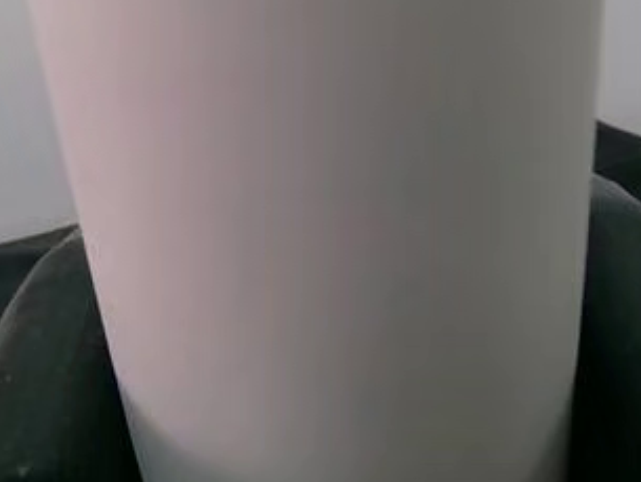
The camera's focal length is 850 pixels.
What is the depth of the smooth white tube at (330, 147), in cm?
5.7
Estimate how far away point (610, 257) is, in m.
0.068
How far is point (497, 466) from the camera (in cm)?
5.9
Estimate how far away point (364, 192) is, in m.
0.052
